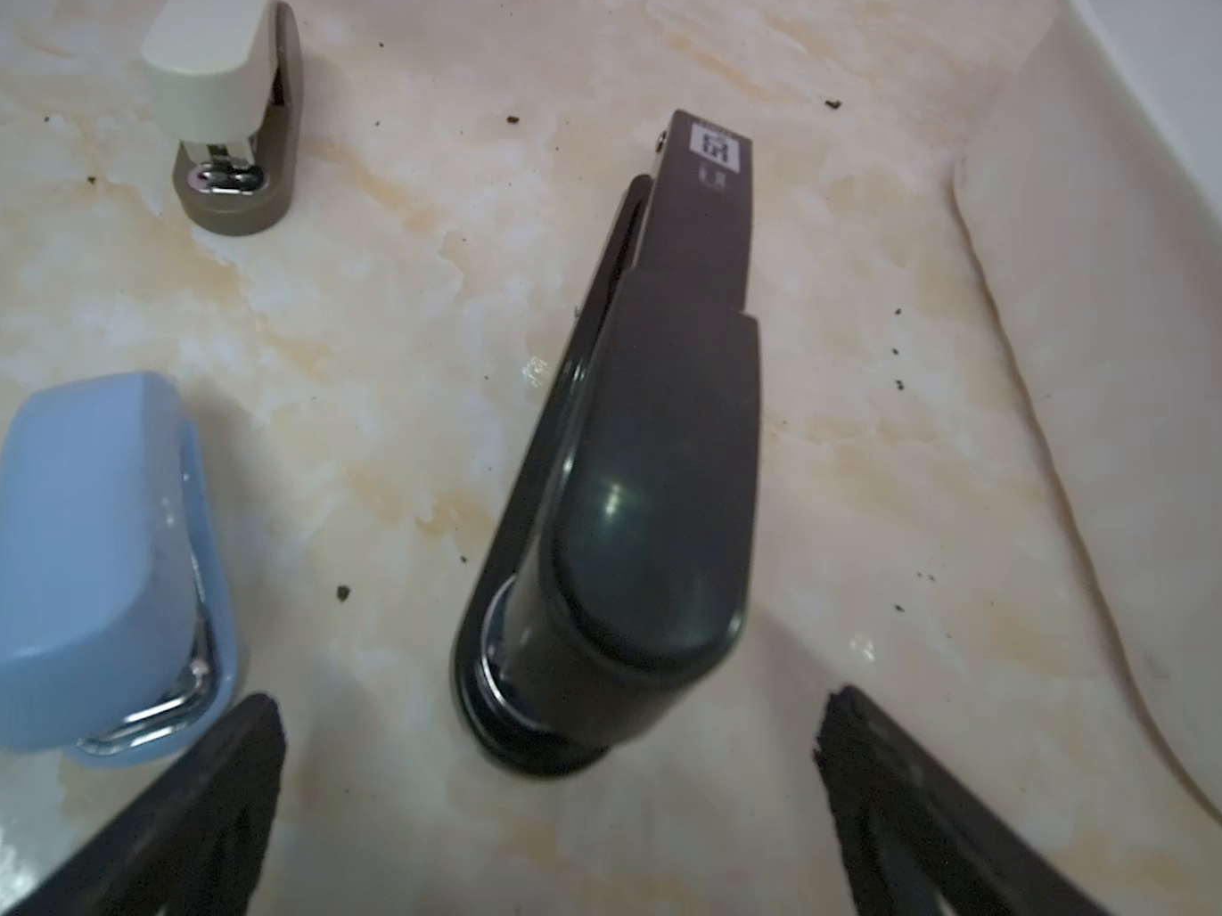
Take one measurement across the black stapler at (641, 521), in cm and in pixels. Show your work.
Actual size ≈ 10.7 cm
Edge pixels: (543, 777), (752, 235)
Size in pixels = √((752 − 543)² + (777 − 235)²) = 581 px
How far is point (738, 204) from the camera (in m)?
0.13
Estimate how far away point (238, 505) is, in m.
0.13
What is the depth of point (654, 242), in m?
0.12
